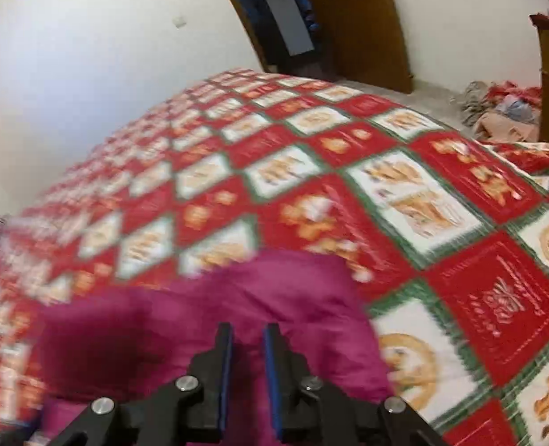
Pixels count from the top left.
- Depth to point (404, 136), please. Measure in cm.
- 29.8 centimeters
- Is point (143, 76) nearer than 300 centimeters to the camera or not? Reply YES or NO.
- YES
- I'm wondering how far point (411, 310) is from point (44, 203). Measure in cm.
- 111.5 centimeters
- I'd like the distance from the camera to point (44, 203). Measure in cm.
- 74.6 centimeters
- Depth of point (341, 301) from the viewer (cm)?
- 15.5 centimeters
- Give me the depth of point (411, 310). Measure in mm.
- 156 millimeters
